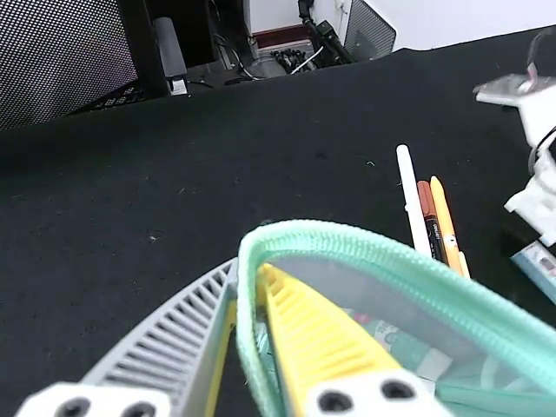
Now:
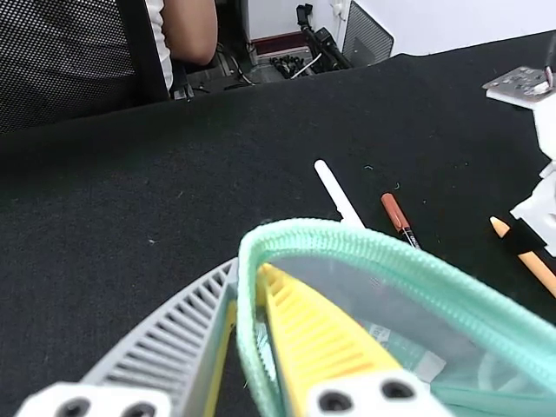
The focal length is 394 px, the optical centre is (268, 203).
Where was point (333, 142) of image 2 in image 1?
[335, 138]
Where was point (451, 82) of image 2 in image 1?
[454, 78]
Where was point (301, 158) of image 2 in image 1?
[302, 154]
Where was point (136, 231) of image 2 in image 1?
[138, 228]
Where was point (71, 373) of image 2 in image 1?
[75, 370]
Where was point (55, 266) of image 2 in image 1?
[56, 263]
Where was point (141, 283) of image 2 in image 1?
[143, 280]
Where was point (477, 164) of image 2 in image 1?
[480, 160]
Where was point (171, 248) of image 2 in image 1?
[173, 244]
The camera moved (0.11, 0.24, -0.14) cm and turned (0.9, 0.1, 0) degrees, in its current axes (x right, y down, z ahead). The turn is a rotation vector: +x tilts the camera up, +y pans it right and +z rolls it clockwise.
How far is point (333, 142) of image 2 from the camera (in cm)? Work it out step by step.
In image 1: (335, 138)
Lens distortion: small
Corrected for the turn = (335, 138) rotated by (-0.9, -0.1, 0) degrees = (334, 144)
Parallax in y = 144 − 142 = 2 px, too small to triangulate
Estimated depth ≈ 36.3 cm
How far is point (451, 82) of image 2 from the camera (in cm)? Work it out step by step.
In image 1: (454, 78)
Lens distortion: small
Corrected for the turn = (454, 78) rotated by (-0.9, -0.1, 0) degrees = (452, 85)
Parallax in y = 85 − 82 = 3 px, too small to triangulate
Estimated depth ≈ 39.7 cm
